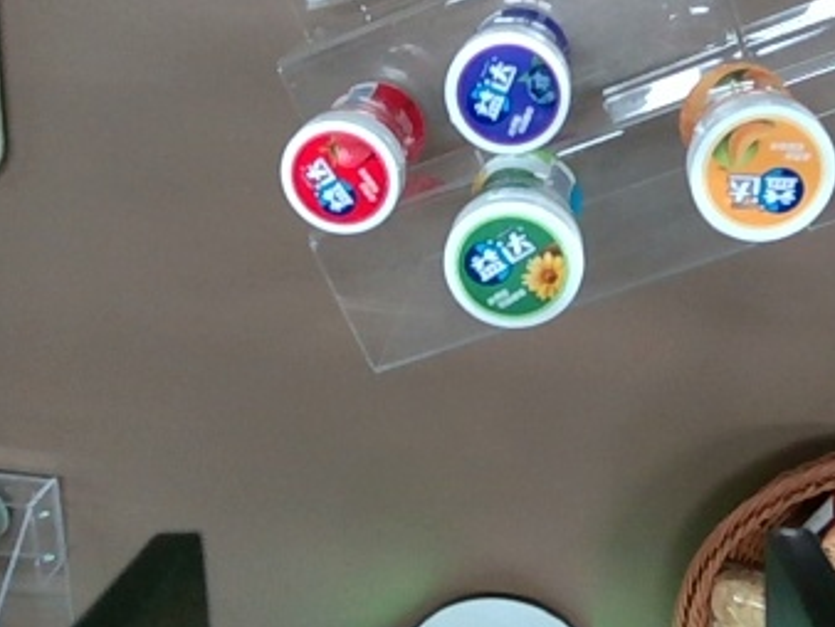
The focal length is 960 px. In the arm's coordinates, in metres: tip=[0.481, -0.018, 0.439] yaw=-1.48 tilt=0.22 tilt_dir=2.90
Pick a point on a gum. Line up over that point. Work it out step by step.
Gum: pixel (512, 250)
Where the gripper would land: (592, 60)
Offset right in the picture ≈ -0.023 m
Offset up in the picture ≈ -0.035 m
Picture right, in the arm's axes = (cos(yaw), sin(yaw)) = (cos(-1.48), sin(-1.48)) = (0.091, -0.996)
Picture up, in the arm's axes = (-sin(yaw), cos(yaw)) = (0.996, 0.091)
Move = offset right * picture right + offset up * picture up = -0.023 * (0.091, -0.996) + (-0.035) * (0.996, 0.091) = (-0.037, 0.020) m
Target = tip + move = (0.481, -0.018) + (-0.037, 0.020) = (0.444, 0.002) m
Distance to move = sqrt((-0.037)^2 + 0.020^2) = 0.042 m
Lined up already (within 0.02 m)? 0.042 >= 0.02, so no
